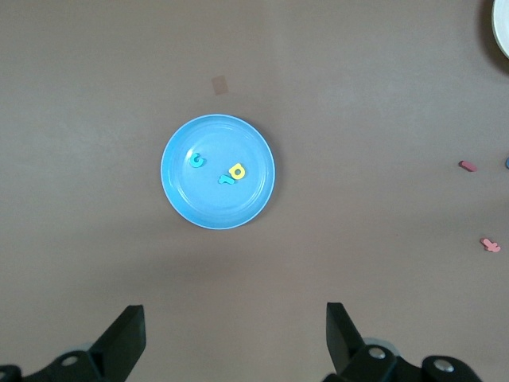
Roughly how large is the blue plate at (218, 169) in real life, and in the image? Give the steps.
Actual span: about 19.7 cm
Edges: (217, 114), (217, 228)
Span in pixels = 228 - 114 = 114 px
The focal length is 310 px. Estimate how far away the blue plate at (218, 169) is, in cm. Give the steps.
Depth = focal length * actual span / span in pixels = 310 * 19.7 / 114 = 53.6 cm
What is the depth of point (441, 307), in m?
0.57
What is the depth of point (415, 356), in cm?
58.5
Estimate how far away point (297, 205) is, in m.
0.55
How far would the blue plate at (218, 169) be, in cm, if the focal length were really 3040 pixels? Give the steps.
Depth = focal length * actual span / span in pixels = 3040 * 19.7 / 114 = 525.3 cm
